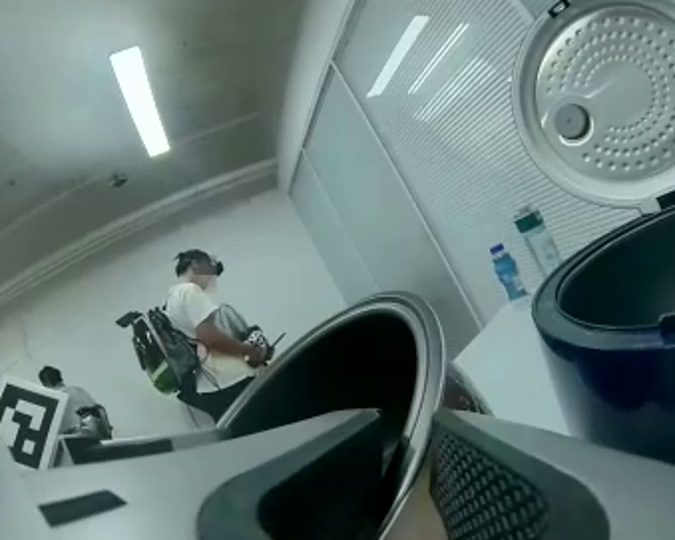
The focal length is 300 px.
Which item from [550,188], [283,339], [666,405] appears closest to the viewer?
[666,405]

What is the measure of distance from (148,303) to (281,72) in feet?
9.69

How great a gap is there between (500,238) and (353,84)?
132.1cm

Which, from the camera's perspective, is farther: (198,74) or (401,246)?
(198,74)

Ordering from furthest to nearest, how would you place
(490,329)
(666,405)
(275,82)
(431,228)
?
(275,82), (431,228), (490,329), (666,405)

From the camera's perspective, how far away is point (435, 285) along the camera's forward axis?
1953 mm

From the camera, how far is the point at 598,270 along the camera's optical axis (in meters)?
0.24

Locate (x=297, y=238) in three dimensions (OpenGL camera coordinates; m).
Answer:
(-0.507, 0.400, -3.860)

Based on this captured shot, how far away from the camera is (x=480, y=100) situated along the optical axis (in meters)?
1.04

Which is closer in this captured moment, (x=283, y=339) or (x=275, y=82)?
(x=275, y=82)

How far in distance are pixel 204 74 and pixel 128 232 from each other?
2.08 metres

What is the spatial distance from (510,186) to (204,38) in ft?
9.89

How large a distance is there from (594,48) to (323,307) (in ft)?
11.88

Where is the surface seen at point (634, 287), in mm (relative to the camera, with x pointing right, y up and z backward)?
(317, -22, -229)

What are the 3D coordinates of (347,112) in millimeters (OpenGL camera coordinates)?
(38, 1074, -1936)

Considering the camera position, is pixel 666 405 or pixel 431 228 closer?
pixel 666 405

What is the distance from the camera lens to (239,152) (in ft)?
11.97

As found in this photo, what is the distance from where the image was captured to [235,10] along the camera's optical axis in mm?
2223

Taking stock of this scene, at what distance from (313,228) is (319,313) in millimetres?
1036

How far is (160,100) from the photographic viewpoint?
281.7 cm

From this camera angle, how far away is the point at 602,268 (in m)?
0.24

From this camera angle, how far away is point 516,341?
60.3 cm

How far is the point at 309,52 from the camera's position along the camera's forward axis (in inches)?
77.75
